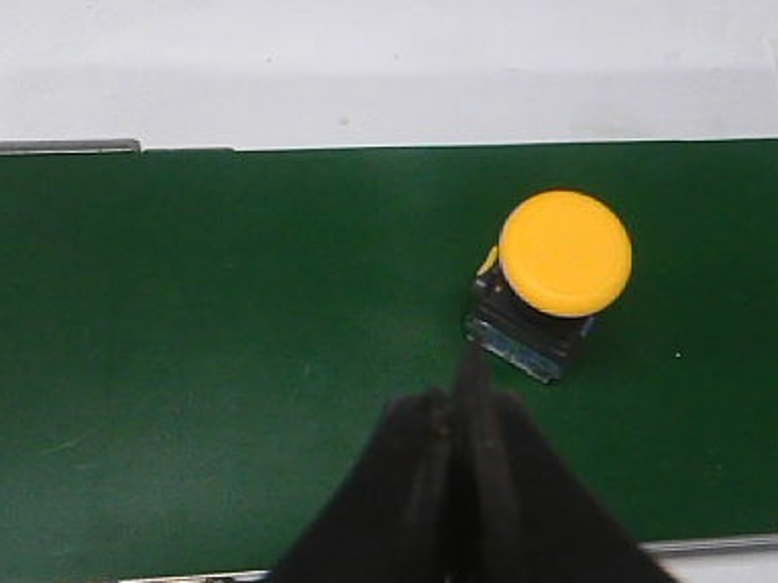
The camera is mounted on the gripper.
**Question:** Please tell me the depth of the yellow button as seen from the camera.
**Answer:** 12 inches.

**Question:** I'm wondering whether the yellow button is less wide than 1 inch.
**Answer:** No.

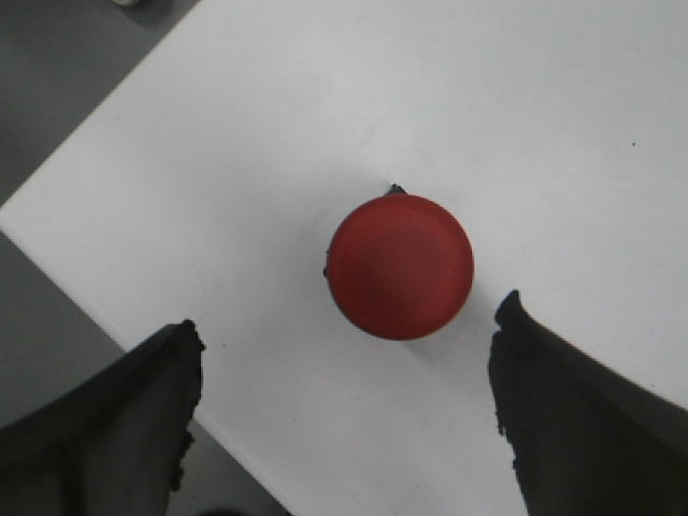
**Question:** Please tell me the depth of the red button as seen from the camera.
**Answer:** 5 inches.

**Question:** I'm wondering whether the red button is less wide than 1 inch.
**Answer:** No.

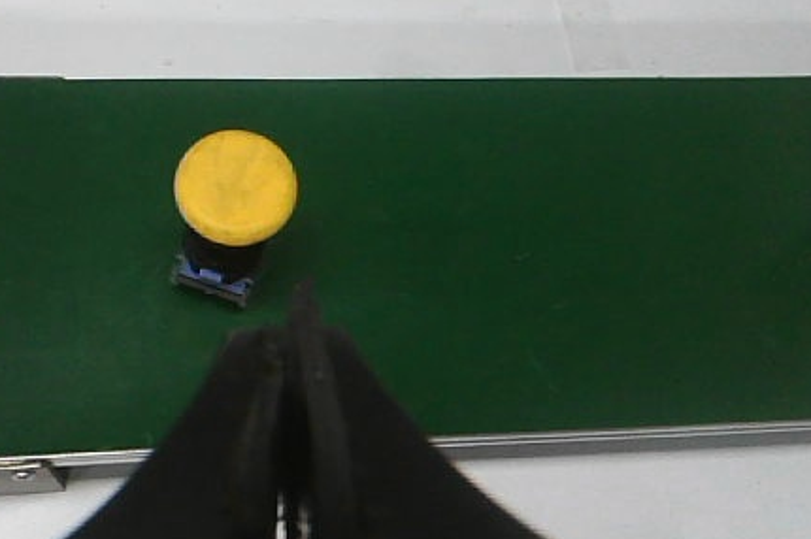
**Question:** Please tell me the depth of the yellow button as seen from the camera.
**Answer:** 12 inches.

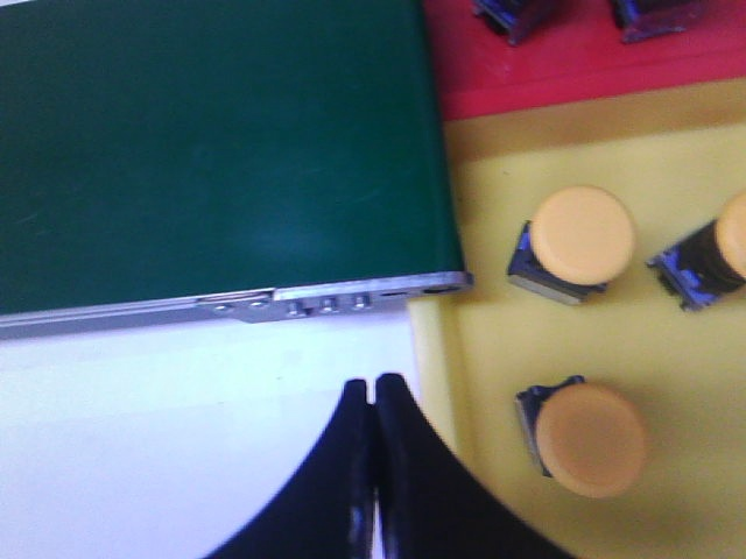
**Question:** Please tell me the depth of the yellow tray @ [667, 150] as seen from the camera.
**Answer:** 12 inches.

